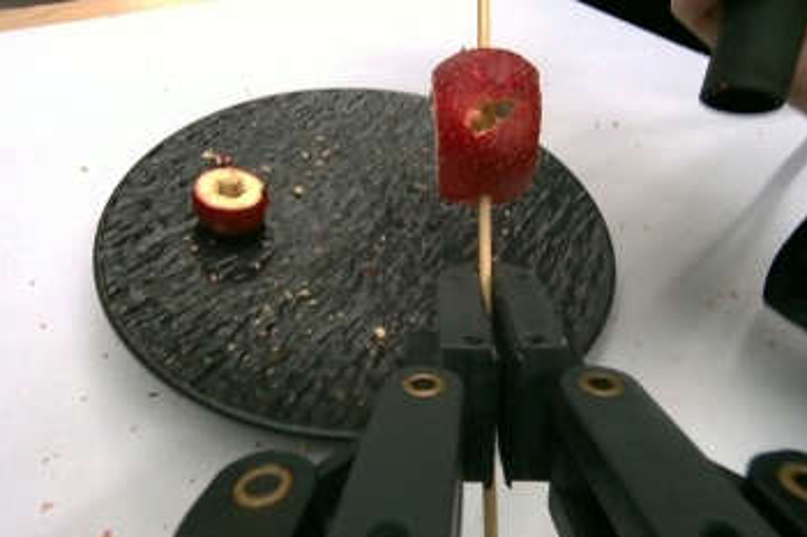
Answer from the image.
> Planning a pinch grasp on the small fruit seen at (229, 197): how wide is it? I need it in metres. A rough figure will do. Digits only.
0.03
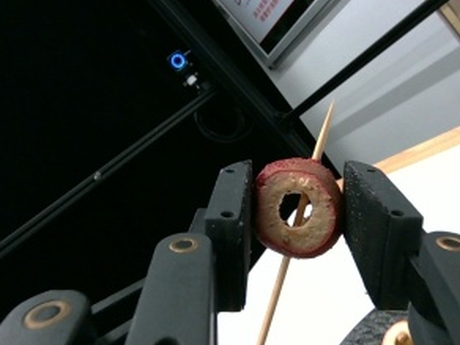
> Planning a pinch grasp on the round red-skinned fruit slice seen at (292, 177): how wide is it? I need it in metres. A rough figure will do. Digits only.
0.03
